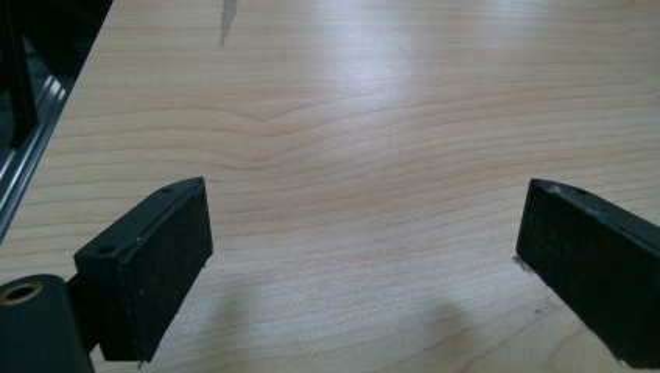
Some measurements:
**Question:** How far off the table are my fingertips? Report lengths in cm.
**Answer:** 1.5 cm.

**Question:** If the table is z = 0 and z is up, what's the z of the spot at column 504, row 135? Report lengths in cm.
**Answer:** 0.0 cm.

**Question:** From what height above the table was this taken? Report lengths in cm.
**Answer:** 11.1 cm.

